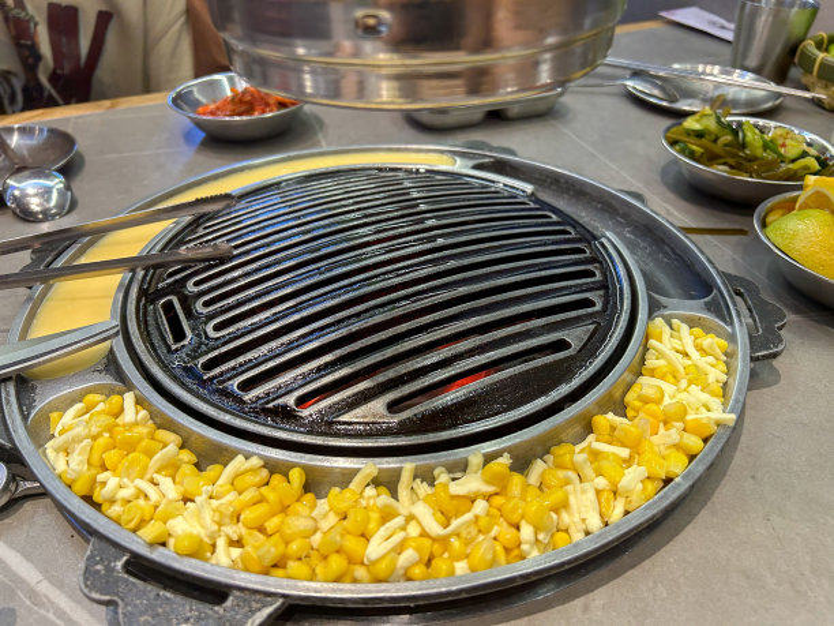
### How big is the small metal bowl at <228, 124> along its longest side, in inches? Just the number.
4.0

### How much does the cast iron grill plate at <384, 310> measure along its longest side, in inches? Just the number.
10.8

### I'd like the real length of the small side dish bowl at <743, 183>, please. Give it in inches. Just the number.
4.4

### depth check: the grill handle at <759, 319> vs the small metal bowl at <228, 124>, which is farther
small metal bowl

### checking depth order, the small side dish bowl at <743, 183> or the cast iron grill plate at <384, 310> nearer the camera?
cast iron grill plate

